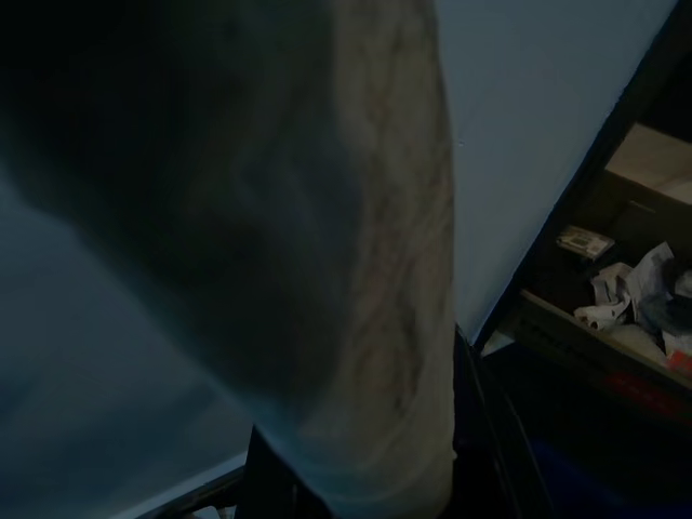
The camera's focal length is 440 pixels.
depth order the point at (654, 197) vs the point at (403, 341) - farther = The point at (654, 197)
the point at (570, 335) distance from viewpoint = 26 inches
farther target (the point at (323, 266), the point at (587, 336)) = The point at (587, 336)
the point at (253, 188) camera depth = 2 inches
